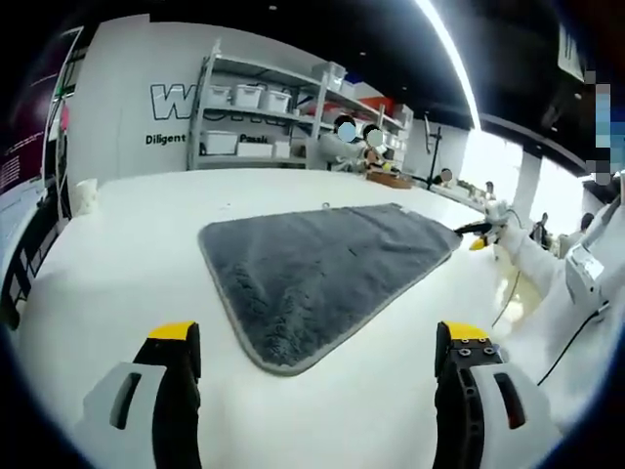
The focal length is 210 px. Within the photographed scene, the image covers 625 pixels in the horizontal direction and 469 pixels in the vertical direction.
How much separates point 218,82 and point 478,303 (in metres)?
2.96

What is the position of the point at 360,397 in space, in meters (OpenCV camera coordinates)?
(0.037, 0.138, 0.132)

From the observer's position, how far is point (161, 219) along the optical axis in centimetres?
35.9

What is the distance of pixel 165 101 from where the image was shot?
5.054ft

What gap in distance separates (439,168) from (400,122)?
1887 millimetres

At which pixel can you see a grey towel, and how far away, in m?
(327, 269), 0.297 m

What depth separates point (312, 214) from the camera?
0.50m

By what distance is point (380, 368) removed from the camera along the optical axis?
16.1 centimetres

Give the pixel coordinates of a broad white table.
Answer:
(117, 283)

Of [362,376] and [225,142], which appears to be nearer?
[362,376]

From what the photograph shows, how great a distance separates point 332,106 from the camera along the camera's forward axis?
10.691ft

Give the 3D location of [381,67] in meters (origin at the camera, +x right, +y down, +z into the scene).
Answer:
(1.185, -3.042, 2.747)

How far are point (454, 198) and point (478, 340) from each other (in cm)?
337.2

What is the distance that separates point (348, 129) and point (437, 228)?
1.61 m

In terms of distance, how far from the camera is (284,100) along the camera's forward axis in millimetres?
2036

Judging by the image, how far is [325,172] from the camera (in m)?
1.44

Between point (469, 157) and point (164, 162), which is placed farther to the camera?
point (469, 157)

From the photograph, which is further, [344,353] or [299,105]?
[299,105]

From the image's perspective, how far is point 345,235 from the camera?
0.42 m
